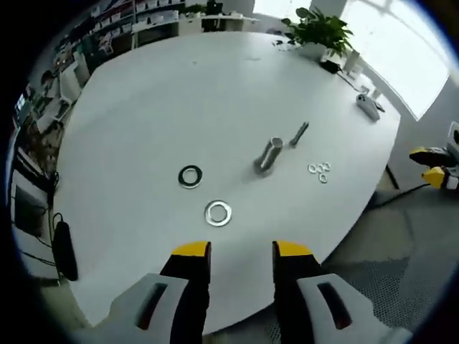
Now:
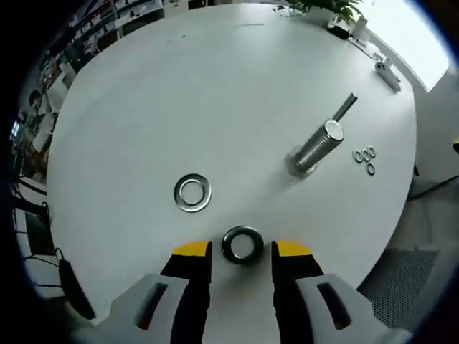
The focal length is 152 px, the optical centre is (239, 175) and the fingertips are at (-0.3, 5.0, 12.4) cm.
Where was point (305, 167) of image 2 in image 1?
[264, 168]
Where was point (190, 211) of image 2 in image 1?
[187, 188]
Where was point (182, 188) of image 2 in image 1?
[184, 174]
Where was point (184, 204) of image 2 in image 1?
[184, 183]
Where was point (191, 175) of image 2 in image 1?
[191, 166]
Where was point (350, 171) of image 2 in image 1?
[303, 178]
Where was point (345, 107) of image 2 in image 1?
[301, 132]
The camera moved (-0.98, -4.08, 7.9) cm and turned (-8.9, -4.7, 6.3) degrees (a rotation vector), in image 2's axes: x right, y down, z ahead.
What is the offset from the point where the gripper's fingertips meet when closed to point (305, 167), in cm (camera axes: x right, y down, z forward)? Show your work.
In image 1: (264, 168)
Lens distortion: too large to triangulate
Estimated depth ≈ 13.2 cm
Right of the camera ≈ 6.1 cm
Down from the camera ≈ -0.7 cm
From the fingertips = (right, down, depth) - fingertips = (6.1, -0.7, 13.2) - (-0.3, 5.0, 12.4) = (6.4, -5.7, 0.8) cm
If I closed now, would that point be between the fingertips? no
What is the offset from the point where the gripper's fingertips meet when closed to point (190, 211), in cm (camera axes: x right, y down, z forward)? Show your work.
In image 1: (187, 188)
Lens distortion: small
Without the rotation = (187, 188) rotated by (8.9, 4.7, -6.3) degrees = (201, 169)
Parallax in y = 169 - 211 = -42 px
Pixels from centre = 169 - 175 = -6 px
Depth = (focal length × move down - pixels from centre × move ahead) / parallax = (152 × (-4.08) - (-6) × 7.9) / (-42) = (-620.16 - (-47.4)) / (-42) = -572.76 / (-42) = 13.6 cm
Right of the camera ≈ -4.6 cm
Down from the camera ≈ 3.5 cm
From the fingertips = (right, down, depth) - fingertips = (-4.6, 3.5, 13.6) - (-0.3, 5.0, 12.4) = (-4.3, -1.5, 1.2) cm
If I closed now, would that point be between the fingertips? maybe
